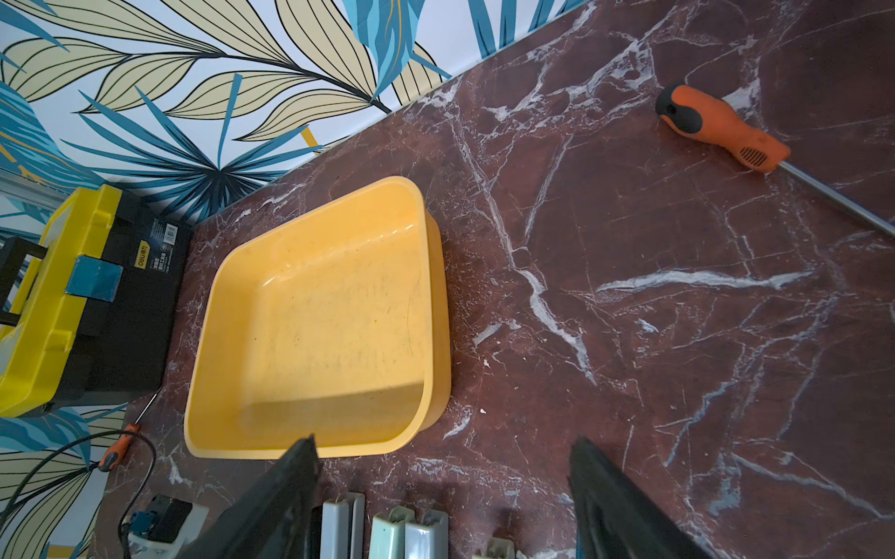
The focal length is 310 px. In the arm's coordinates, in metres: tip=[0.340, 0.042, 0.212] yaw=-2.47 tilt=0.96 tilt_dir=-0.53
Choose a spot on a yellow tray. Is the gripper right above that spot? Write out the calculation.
Yellow tray: pixel (324, 356)
Spot straight below the gripper: (553, 434)
Offset right in the picture ≈ -0.266 m
Offset up in the picture ≈ 0.078 m
Picture right, in the arm's axes = (cos(yaw), sin(yaw)) = (cos(-2.47), sin(-2.47)) = (-0.783, -0.622)
Picture up, in the arm's axes = (-sin(yaw), cos(yaw)) = (0.622, -0.783)
Move = offset right × picture right + offset up × picture up = -0.266 × (-0.783, -0.622) + 0.078 × (0.622, -0.783) = (0.257, 0.104) m
New position = tip + move = (0.340, 0.042) + (0.257, 0.104) = (0.597, 0.146) m
Distance to move = √(0.257² + 0.104²) = 0.277 m
Lined up (within 0.02 m)? 0.277 ≥ 0.02, so no
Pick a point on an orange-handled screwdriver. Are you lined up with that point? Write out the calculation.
Orange-handled screwdriver: pixel (697, 115)
Spot straight below the gripper: (553, 434)
Offset right in the picture ≈ 0.148 m
Offset up in the picture ≈ 0.221 m
Picture right, in the arm's axes = (cos(yaw), sin(yaw)) = (cos(-2.47), sin(-2.47)) = (-0.783, -0.622)
Picture up, in the arm's axes = (-sin(yaw), cos(yaw)) = (0.622, -0.783)
Move = offset right × picture right + offset up × picture up = 0.148 × (-0.783, -0.622) + 0.221 × (0.622, -0.783) = (0.022, -0.265) m
New position = tip + move = (0.340, 0.042) + (0.022, -0.265) = (0.362, -0.223) m
Distance to move = √(0.022² + (-0.265)²) = 0.266 m
Lined up (within 0.02 m)? 0.266 ≥ 0.02, so no
